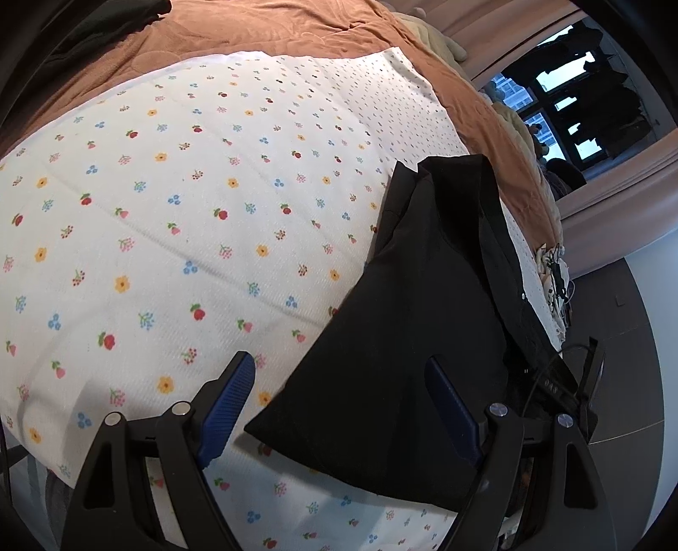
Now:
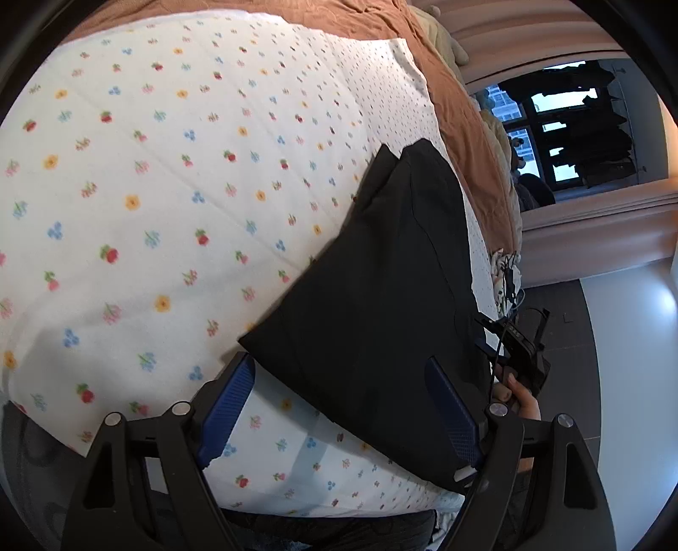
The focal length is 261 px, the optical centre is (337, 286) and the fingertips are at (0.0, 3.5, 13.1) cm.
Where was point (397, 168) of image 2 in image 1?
[418, 187]
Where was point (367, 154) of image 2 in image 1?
[382, 176]
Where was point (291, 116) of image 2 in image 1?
[287, 154]
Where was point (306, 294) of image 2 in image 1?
[325, 352]
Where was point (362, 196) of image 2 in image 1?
[383, 224]
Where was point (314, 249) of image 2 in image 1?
[333, 298]
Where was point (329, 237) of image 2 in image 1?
[350, 280]
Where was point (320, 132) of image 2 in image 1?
[323, 164]
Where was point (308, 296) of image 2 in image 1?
[326, 357]
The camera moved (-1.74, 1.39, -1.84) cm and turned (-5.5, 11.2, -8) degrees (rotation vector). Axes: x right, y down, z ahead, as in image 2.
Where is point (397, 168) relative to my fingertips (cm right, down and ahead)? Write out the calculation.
In image 1: (418, 187)
Lens distortion: too large to triangulate
Depth ≈ 26.2 cm
Right of the camera ≈ 6.7 cm
Down from the camera ≈ -12.9 cm
From the fingertips = (right, down, depth) - fingertips = (6.7, -12.9, 26.2) - (0.0, 3.5, 13.1) = (6.7, -16.4, 13.1) cm
Would the fingertips close on that exact spot? no
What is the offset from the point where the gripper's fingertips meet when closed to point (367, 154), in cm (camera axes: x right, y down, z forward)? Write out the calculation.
In image 1: (382, 176)
Lens distortion: too large to triangulate
Depth ≈ 25.5 cm
Right of the camera ≈ 3.3 cm
Down from the camera ≈ -14.3 cm
From the fingertips = (right, down, depth) - fingertips = (3.3, -14.3, 25.5) - (0.0, 3.5, 13.1) = (3.3, -17.8, 12.4) cm
Would the fingertips close on that exact spot? no
